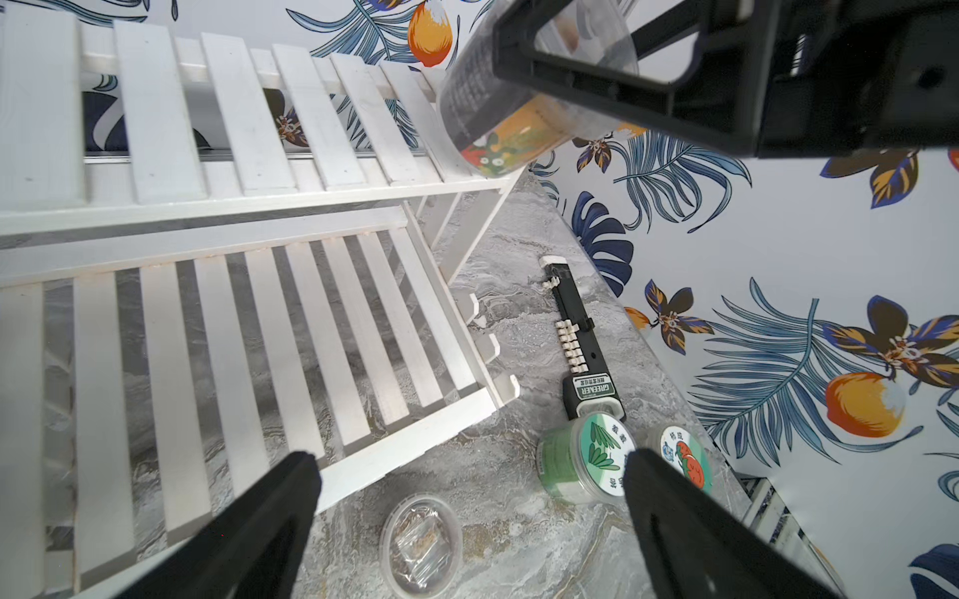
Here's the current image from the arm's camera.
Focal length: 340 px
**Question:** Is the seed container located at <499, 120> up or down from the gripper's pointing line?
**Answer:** up

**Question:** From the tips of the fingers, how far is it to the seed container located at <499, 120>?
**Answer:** 14.1 cm

